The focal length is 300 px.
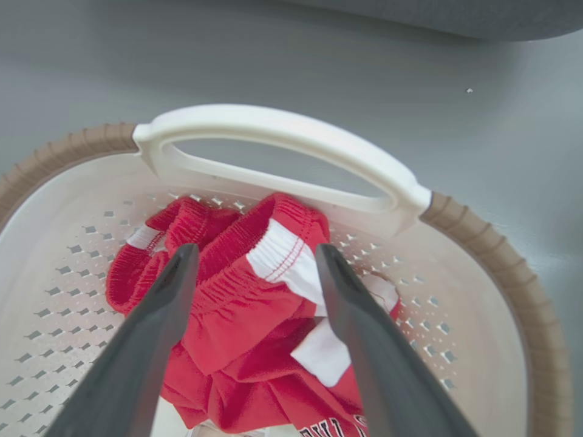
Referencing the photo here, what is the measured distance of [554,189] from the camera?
0.35 meters

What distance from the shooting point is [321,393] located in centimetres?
17.5

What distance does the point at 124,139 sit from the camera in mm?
122

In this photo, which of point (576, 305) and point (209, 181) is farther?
point (576, 305)

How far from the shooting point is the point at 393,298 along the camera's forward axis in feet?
0.56

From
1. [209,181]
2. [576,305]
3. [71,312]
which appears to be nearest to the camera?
[209,181]

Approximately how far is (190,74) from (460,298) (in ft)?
1.12

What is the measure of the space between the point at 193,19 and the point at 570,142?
1.492 ft

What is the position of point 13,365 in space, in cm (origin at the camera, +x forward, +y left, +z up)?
(13.9, 15.5, -8.2)

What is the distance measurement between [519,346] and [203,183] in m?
0.15

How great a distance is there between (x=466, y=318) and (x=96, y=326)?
0.24 metres

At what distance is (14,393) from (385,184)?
8.89 inches

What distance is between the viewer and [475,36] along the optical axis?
264mm

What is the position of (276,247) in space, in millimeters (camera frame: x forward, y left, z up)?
(133, 7, -14)

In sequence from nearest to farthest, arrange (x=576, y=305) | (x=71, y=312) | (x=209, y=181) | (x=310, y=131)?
(x=310, y=131), (x=209, y=181), (x=71, y=312), (x=576, y=305)

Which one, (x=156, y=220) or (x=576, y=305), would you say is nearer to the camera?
(x=156, y=220)

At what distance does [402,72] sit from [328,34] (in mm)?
97

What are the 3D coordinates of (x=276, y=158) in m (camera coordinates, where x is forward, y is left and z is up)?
(0.316, 0.016, 0.063)

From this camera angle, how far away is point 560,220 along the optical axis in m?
0.34

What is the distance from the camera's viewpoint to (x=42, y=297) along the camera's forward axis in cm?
15.0

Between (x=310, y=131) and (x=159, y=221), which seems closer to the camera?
(x=310, y=131)

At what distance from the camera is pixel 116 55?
32.9 cm

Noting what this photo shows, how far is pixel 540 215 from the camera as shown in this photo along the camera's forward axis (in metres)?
0.34
